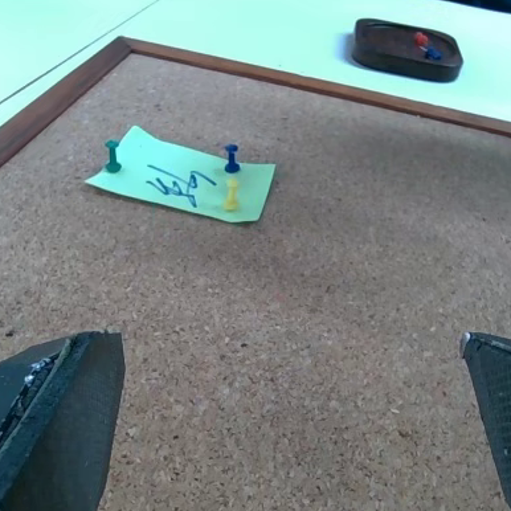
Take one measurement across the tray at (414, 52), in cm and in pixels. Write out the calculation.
True size ≈ 8.9 cm
Edges: (354, 40), (462, 62)
Apparent size = √((462 - 354)² + (62 - 40)²) = 110 px
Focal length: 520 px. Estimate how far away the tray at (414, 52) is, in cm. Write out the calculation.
Depth = focal length · true size / apparent size = 520 · 8.9 / 110 = 42.1 cm
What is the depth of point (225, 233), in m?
0.23
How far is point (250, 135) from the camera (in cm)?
28.9
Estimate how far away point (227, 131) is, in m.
0.29
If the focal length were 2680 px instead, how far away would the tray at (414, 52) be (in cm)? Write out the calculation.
Depth = focal length · true size / apparent size = 2680 · 8.9 / 110 = 216.8 cm
